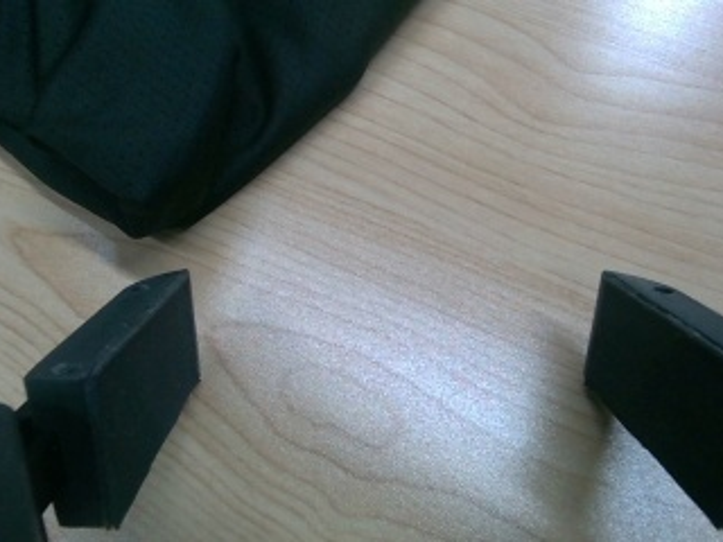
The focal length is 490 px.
From this vantage point, how far off is the spot at pixel (x=197, y=468)?
[A] 153 millimeters
[B] 59 millimeters
[C] 95 millimeters
C
Please determine whether the spot at pixel (x=353, y=427) is closer to the camera than the spot at pixel (x=75, y=497).
[A] Yes
[B] No
B
Could you estimate how far the spot at pixel (x=333, y=294) is from the camera?
[A] 112 millimeters
[B] 31 millimeters
[C] 59 millimeters
A
From the camera's point of view, is the spot at pixel (x=410, y=80) or the spot at pixel (x=163, y=206) farther away?
[A] the spot at pixel (x=410, y=80)
[B] the spot at pixel (x=163, y=206)
A
Work out how far the spot at pixel (x=159, y=184) is from the camera's viewpoint.
[A] 182 millimeters
[B] 97 millimeters
B
